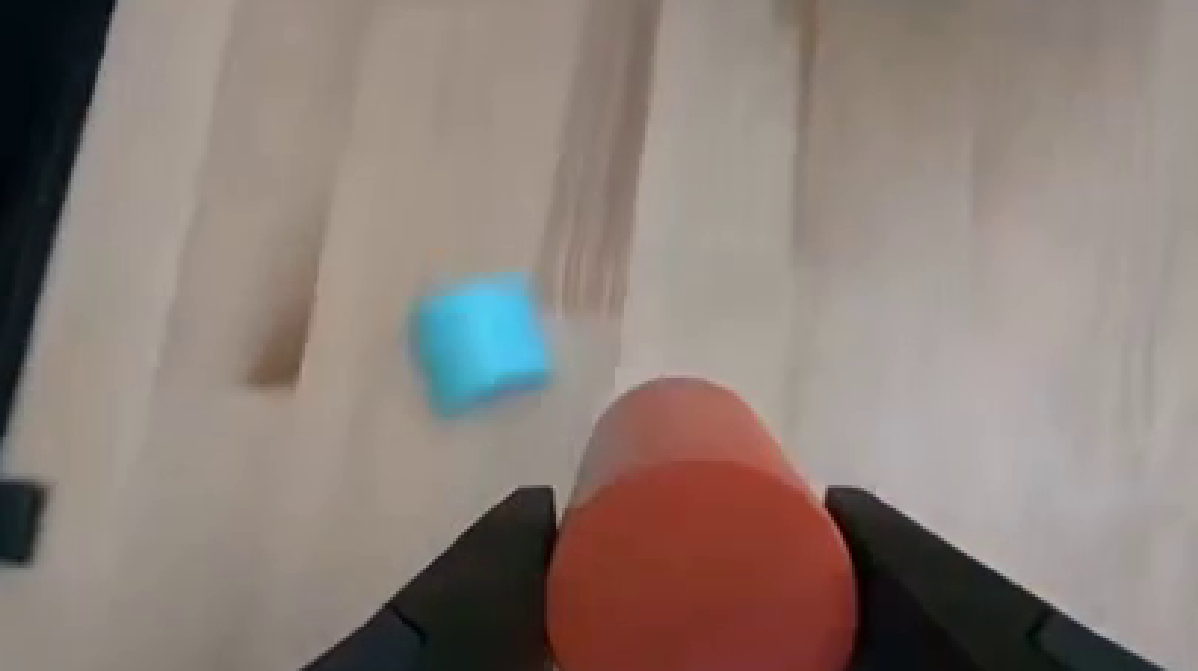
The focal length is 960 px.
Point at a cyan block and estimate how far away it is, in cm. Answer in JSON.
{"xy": [483, 350], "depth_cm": 26.0}
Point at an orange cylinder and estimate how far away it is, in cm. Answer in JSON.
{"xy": [699, 580], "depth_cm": 8.4}
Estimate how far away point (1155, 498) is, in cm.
24.4
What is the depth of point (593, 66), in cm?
29.1
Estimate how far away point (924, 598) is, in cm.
7.6
